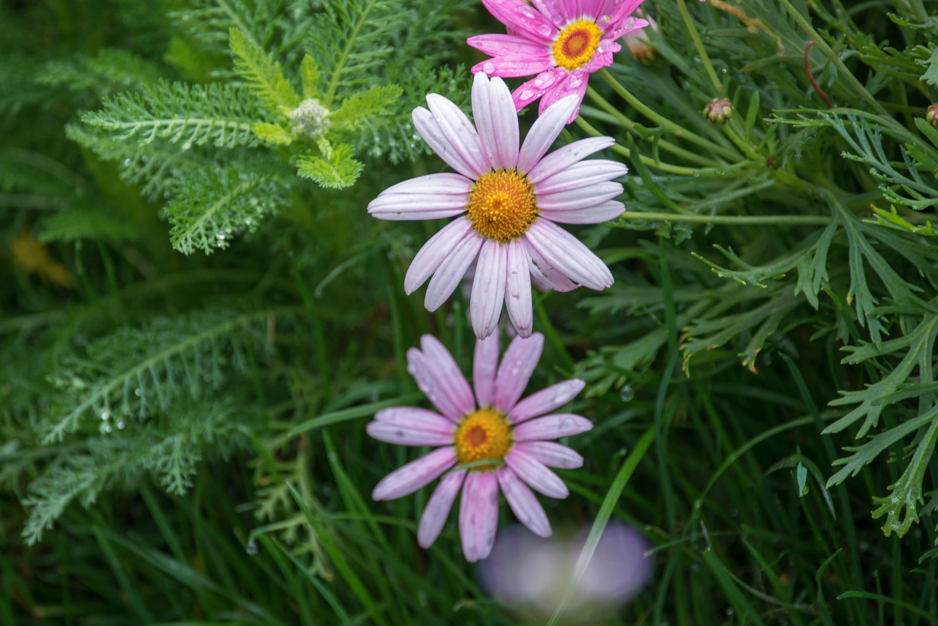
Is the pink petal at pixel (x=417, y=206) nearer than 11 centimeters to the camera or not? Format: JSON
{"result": false}

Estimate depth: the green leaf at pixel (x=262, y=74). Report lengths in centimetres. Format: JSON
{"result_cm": 24.5}

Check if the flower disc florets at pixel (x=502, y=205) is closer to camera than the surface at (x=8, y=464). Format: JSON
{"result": true}

